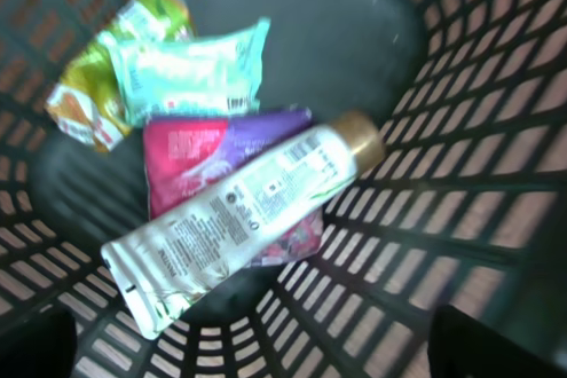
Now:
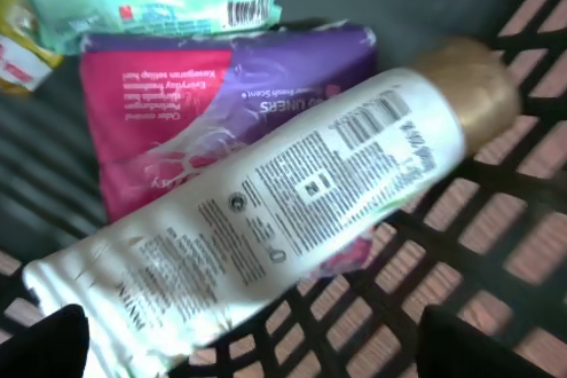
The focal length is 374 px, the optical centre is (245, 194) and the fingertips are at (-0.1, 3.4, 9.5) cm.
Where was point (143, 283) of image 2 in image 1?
[176, 249]
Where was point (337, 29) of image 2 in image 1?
[290, 110]
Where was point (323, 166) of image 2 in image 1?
[278, 175]
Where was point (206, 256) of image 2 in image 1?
[213, 230]
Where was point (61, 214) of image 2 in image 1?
[116, 229]
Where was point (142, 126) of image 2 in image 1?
[178, 162]
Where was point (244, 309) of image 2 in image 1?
[236, 260]
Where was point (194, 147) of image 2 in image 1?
[207, 172]
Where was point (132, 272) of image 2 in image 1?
[169, 242]
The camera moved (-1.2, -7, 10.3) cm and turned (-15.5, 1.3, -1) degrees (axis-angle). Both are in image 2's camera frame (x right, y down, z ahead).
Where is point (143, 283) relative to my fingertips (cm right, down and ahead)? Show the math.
In image 1: (176, 249)
Lens distortion: small
Without the rotation = (176, 249) rotated by (15.5, -1.3, 1) degrees = (167, 146)
Shift in y = 146 - 283 = -137 px
Pixels from centre = 146 - 194 = -48 px
Depth = (focal length * move down - pixels from centre * move ahead) / shift = (374 * (-7) - (-48) * 10.3) / (-137) = (-2618 - (-494.4)) / (-137) = -2123.6 / (-137) = 15.5 cm
Right of the camera = (x - centre x) * depth / focal length = (143 - 245) * 15.5 / 374 = -4.2 cm
Down from the camera = (y - centre y) * depth / focal length = (283 - 194) * 15.5 / 374 = 3.7 cm
Offset = (right, down, depth) - fingertips = (-4.2, 3.7, 15.5) - (-0.1, 3.4, 9.5) = (-4.1, 0.3, 6.0) cm
Would closing now pinch that exact spot? no
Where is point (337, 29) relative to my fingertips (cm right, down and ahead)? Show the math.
In image 1: (290, 110)
Lens distortion: small
Without the rotation = (290, 110) rotated by (15.5, -1.3, 1) degrees = (288, -5)
Shift in x = 288 - 337 = -49 px
Pixels from centre = 288 - 245 = 43 px
Depth = (focal length * move right - pixels from centre * move ahead) / shift = (374 * (-1.2) - 43 * 10.3) / (-49) = (-448.8 - 442.9) / (-49) = -891.7 / (-49) = 18.2 cm
Right of the camera = (x - centre x) * depth / focal length = (337 - 245) * 18.2 / 374 = 4.5 cm
Down from the camera = (y - centre y) * depth / focal length = (29 - 194) * 18.2 / 374 = -8.0 cm
Offset = (right, down, depth) - fingertips = (4.5, -8.0, 18.2) - (-0.1, 3.4, 9.5) = (4.6, -11.4, 8.7) cm
Would closing now pinch that exact spot? no
